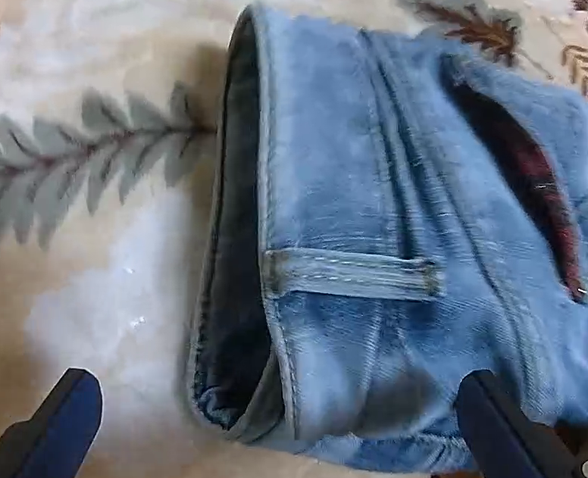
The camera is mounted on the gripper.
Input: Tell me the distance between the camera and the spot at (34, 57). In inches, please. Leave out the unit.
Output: 7.7
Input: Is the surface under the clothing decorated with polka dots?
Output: No, the surface has a leaf pattern rather than polka dots.
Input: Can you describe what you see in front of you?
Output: I see a piece of blue denim clothing, folded, with a belt loop and stitched seams, lying on a cream surface with a leafy pattern. A strip of dark red fabric shows through an opening in the denim. Two dark gripper fingertips are visible at the lower corners of the view.
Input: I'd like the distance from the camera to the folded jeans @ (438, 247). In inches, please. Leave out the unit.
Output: 5.8
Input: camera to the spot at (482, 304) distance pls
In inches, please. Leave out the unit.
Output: 5.6
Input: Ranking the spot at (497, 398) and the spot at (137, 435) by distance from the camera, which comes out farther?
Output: spot at (137, 435)
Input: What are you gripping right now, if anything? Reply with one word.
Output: Nothing
